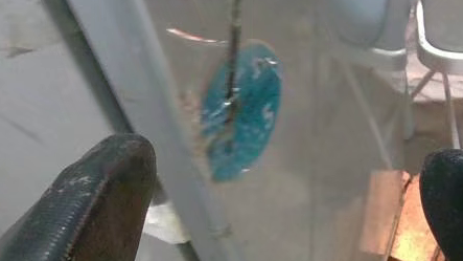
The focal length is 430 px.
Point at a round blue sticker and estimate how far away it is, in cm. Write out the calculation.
Location: (238, 138)
Opposite edges: (228, 179), (251, 42)
Size in pixels = √((251 − 228)² + (179 − 42)²) = 139 px
Physical size ≈ 7.2 cm
Distance from the camera = focal length × physical size ÷ size in pixels = 430 × 7.2 ÷ 139 = 22.3 cm
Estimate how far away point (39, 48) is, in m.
0.18
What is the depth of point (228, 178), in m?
0.23
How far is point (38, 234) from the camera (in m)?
0.06
